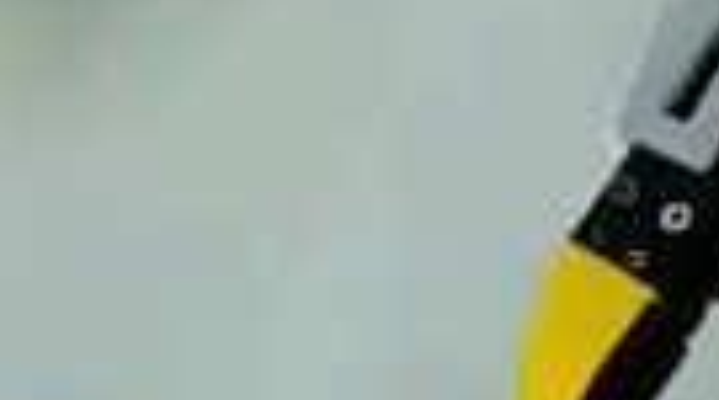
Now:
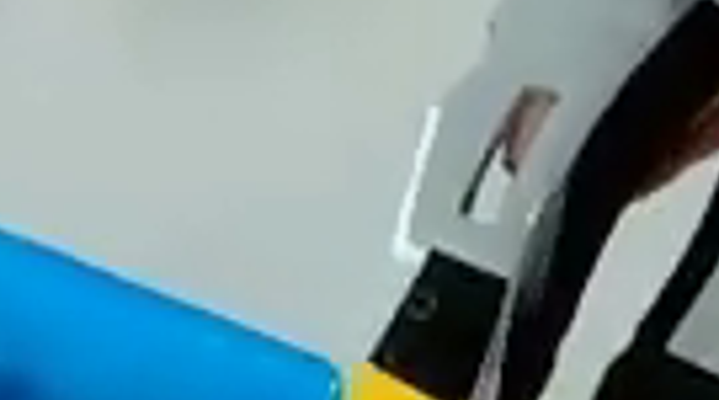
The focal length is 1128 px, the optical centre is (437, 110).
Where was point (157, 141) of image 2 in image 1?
[20, 259]
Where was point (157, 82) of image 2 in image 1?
[10, 194]
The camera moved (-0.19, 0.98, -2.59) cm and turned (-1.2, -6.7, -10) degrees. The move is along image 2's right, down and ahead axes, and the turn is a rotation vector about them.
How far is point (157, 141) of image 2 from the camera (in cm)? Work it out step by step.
Match in image 1: (20, 259)
Lens distortion: too large to triangulate
Estimated depth ≈ 40.6 cm
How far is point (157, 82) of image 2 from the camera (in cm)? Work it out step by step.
Match in image 1: (10, 194)
Lens distortion: too large to triangulate
Estimated depth ≈ 44.2 cm
